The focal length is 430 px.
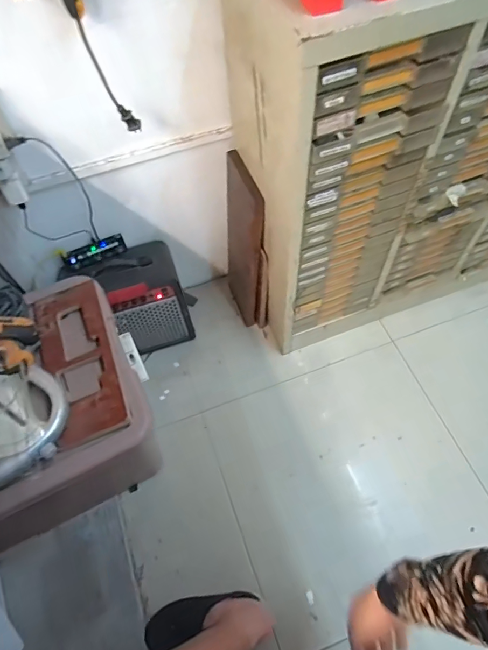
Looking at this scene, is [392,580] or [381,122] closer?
[392,580]

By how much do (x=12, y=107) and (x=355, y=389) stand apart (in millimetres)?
1028

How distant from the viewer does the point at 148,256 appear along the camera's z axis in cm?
115.3

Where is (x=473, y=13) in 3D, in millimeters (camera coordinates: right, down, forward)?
(304, -414, 568)

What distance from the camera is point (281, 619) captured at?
0.96m

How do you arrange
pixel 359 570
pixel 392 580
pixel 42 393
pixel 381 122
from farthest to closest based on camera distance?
pixel 359 570 → pixel 42 393 → pixel 381 122 → pixel 392 580

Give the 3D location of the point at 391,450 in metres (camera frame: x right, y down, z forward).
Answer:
(0.386, 0.329, 1.122)

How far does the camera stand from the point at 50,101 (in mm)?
837

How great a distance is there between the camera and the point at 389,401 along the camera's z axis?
3.856ft

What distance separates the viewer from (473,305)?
4.341ft

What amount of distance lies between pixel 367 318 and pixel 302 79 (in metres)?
0.82

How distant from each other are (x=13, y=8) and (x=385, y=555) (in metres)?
1.33

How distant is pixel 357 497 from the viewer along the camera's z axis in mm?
1080

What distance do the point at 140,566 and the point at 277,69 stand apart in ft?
3.51

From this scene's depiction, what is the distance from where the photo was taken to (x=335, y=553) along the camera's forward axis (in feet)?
3.36

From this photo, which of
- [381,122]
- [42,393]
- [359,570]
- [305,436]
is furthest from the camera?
[305,436]

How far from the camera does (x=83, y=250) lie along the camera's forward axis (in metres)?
1.10

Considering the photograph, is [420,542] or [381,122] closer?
[381,122]

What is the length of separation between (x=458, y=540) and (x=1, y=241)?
130.6 centimetres

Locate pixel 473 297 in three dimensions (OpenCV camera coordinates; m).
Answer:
(0.714, -0.085, 1.335)

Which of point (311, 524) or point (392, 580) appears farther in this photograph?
point (311, 524)

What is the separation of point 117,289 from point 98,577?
0.70 m

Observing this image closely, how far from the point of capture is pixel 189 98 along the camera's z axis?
3.010ft
